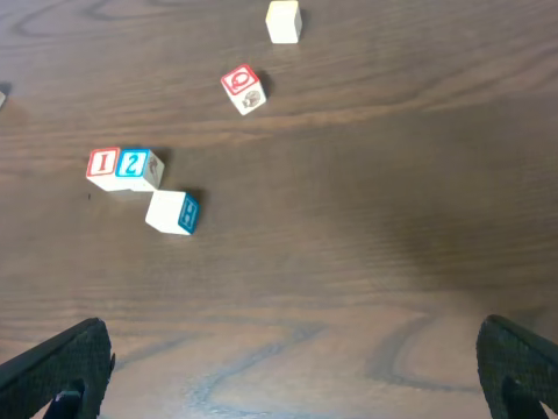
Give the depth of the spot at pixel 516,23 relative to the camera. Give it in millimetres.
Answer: 355 mm
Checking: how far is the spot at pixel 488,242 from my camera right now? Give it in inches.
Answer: 11.2 in
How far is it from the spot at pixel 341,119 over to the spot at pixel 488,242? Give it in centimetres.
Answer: 16.7 cm
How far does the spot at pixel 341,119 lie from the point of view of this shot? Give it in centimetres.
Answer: 35.6 cm
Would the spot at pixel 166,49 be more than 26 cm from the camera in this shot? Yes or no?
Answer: yes
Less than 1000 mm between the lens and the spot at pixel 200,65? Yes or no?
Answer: yes
